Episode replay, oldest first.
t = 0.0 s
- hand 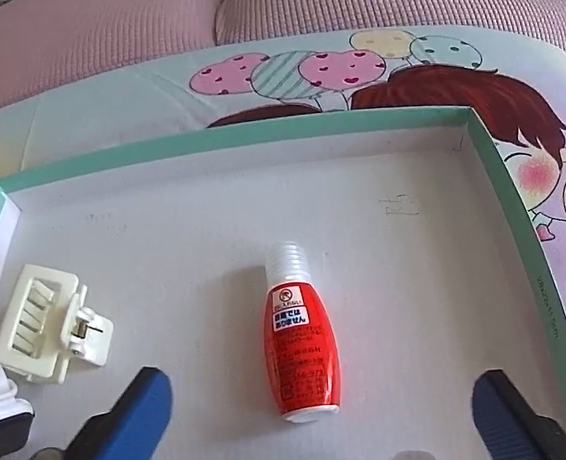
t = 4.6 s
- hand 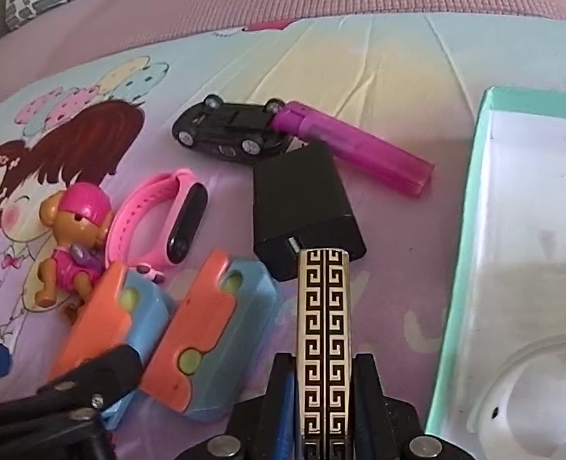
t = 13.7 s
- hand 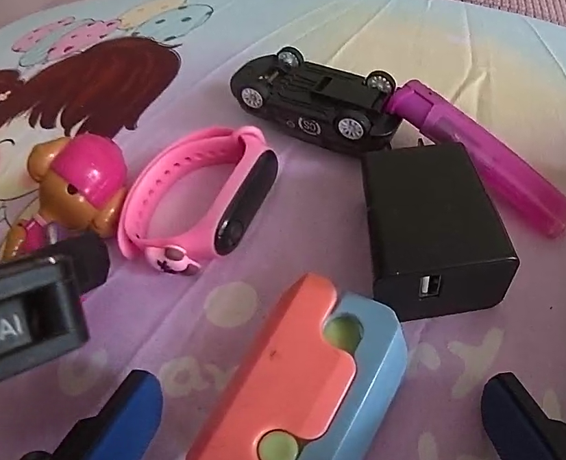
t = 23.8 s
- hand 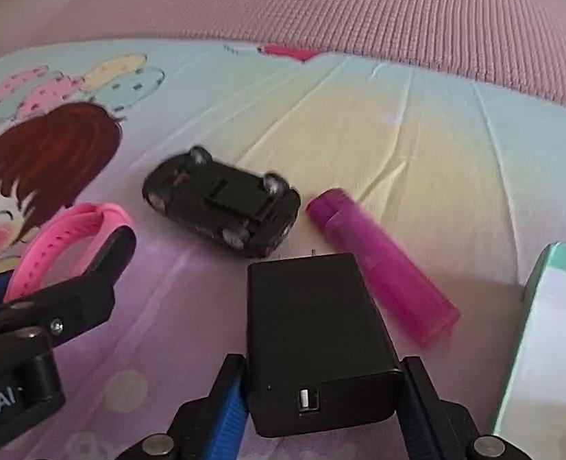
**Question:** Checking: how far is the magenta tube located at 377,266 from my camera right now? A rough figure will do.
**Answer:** 16 cm

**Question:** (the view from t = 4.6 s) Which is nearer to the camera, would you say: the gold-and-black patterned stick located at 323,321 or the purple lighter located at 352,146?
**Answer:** the gold-and-black patterned stick

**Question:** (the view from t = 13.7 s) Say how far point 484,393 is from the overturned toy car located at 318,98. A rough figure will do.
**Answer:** 12 cm

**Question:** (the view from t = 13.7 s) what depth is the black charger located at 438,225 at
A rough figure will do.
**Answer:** 11 cm

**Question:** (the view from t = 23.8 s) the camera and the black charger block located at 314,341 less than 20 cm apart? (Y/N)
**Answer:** Y

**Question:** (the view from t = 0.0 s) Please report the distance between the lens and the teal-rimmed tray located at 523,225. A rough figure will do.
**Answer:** 16 cm

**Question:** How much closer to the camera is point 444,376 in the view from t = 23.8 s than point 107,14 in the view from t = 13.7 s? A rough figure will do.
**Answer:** 18 cm

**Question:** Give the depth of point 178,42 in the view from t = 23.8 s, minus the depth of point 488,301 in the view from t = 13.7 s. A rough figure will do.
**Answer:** 22 cm

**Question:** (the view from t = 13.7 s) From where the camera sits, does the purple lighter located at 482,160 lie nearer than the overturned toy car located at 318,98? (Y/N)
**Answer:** Y

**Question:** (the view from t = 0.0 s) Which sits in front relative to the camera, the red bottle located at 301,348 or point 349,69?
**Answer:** the red bottle located at 301,348

